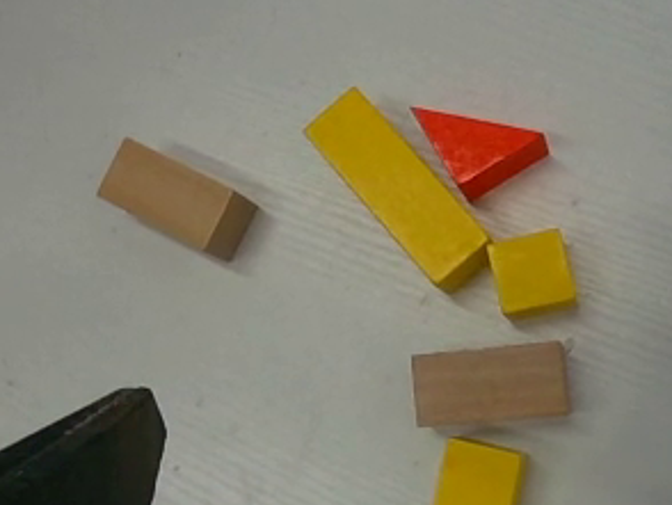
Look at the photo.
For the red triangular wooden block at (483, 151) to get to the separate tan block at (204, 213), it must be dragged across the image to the left.
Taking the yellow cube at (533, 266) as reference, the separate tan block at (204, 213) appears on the left side in the photo.
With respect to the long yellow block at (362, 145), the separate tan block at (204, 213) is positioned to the left in the frame.
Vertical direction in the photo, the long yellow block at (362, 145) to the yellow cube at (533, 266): down.
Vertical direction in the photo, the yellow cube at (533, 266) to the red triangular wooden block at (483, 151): up.
